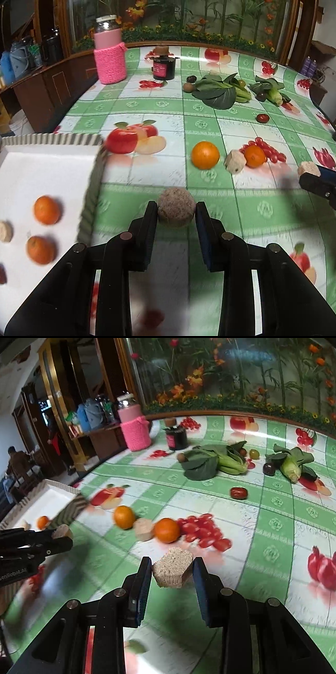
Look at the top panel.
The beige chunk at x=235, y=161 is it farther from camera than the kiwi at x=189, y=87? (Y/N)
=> N
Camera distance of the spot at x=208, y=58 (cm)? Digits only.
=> 42.1
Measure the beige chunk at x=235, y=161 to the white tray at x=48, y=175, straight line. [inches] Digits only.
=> 9.6
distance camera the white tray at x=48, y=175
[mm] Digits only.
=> 173
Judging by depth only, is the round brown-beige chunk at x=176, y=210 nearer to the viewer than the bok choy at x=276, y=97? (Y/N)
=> Y
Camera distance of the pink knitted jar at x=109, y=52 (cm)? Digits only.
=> 28.1
